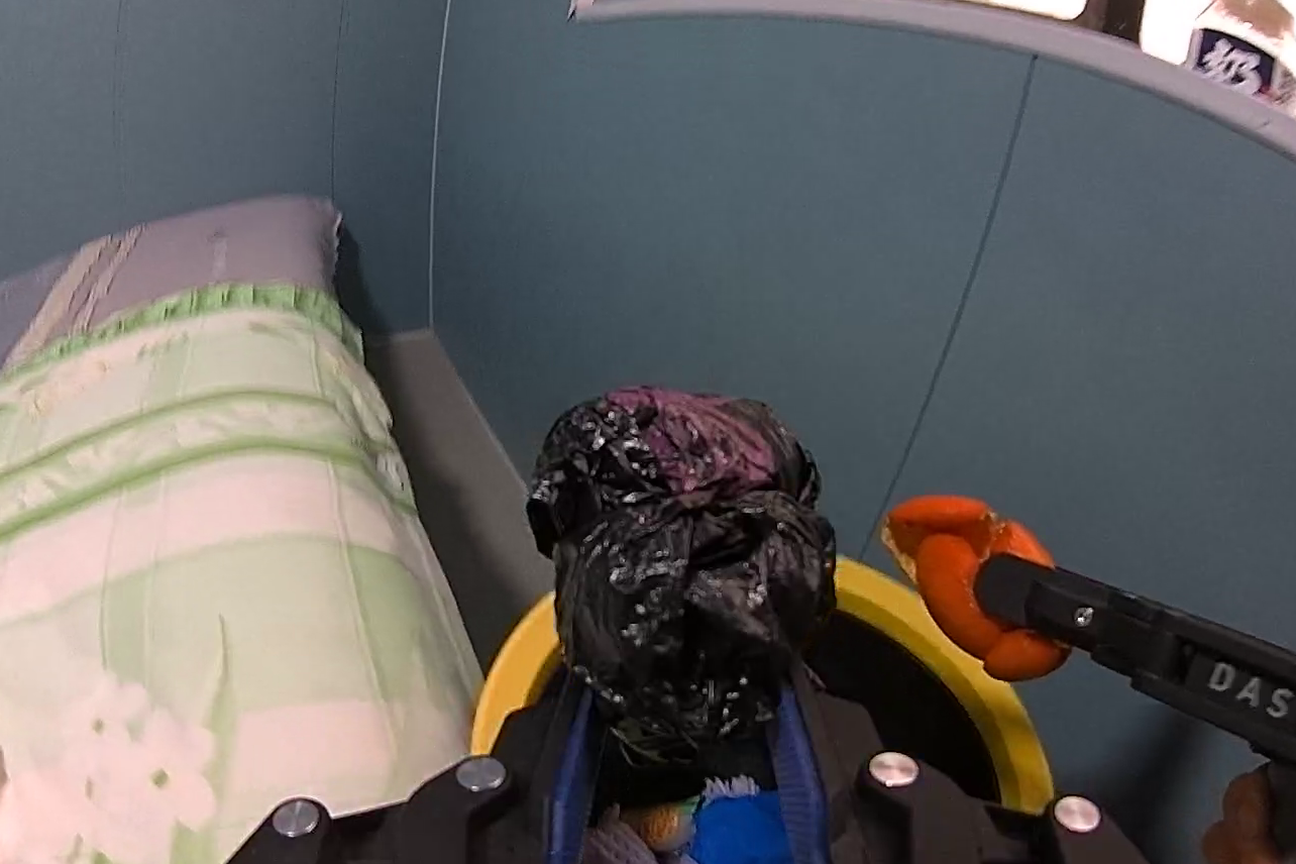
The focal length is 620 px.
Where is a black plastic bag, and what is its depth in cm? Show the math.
Pixel: (673, 515)
Endpoints: (557, 600), (830, 529)
Size in pixels = sqrt((830 - 557)^2 + (600 - 529)^2) = 282 px
Physical size: about 5.0 cm
Depth = focal length * physical size / size in pixels = 620 * 5.0 / 282 = 11.0 cm
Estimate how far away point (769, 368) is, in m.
0.543
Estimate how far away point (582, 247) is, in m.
0.784
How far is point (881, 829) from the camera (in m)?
0.070
